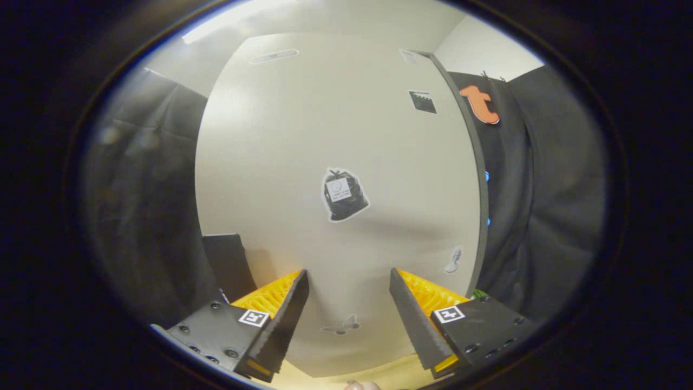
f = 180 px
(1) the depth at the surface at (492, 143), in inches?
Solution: That's 21.4 inches.
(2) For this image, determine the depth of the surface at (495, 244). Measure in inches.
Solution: Roughly 23.6 inches.
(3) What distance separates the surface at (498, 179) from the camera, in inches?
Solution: Roughly 22.1 inches.
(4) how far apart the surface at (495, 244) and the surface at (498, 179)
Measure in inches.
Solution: Close to 13.6 inches.
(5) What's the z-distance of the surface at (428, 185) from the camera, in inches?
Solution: The depth is 7.9 inches.
